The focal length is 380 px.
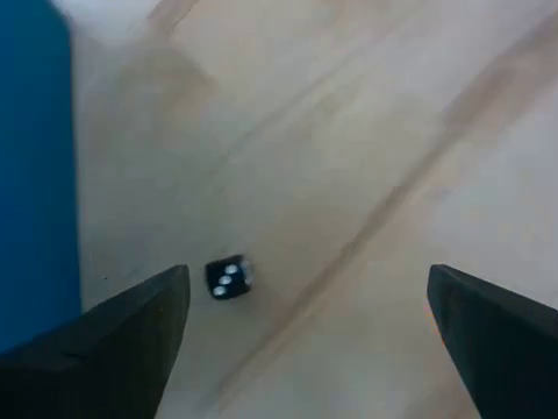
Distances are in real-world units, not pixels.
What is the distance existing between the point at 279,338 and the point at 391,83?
10.4 cm

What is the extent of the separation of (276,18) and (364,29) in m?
0.034

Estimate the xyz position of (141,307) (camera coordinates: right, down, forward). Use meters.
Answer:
(-0.028, 0.020, 0.076)

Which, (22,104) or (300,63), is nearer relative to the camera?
(22,104)

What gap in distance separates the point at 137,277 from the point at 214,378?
1.92 inches

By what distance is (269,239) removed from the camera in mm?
142

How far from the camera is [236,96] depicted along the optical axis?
0.144 meters

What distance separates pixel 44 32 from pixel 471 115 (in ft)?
0.514

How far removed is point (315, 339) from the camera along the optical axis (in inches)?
5.55

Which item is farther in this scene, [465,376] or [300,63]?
[300,63]

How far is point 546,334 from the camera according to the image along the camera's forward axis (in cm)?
6.6

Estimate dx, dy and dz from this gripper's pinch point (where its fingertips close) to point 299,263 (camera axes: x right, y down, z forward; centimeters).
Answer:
(-0.2, 0.0, 3.2)

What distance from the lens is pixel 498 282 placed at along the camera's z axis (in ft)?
0.449

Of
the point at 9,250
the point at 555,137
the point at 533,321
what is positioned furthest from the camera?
the point at 555,137

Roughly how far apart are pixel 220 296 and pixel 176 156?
5.6 cm

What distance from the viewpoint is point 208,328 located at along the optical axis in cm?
14.3

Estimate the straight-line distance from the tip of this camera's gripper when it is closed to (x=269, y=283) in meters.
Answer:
0.036

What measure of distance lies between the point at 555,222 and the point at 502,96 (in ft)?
0.164

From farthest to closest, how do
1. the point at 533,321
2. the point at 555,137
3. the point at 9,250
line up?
the point at 555,137
the point at 9,250
the point at 533,321

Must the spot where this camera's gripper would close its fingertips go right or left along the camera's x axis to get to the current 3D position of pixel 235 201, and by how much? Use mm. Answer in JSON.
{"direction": "left", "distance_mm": 26}

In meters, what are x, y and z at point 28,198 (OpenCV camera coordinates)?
(-0.081, -0.004, 0.120)

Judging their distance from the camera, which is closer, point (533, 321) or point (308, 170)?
point (533, 321)

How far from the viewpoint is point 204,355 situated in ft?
0.471

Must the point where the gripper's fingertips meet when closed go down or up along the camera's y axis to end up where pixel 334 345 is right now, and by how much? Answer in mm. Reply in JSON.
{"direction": "down", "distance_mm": 31}

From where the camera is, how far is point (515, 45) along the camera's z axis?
137mm

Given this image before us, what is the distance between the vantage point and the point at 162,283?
0.090 metres

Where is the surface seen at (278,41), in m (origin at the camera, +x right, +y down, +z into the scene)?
(0.000, -0.064, 0.143)
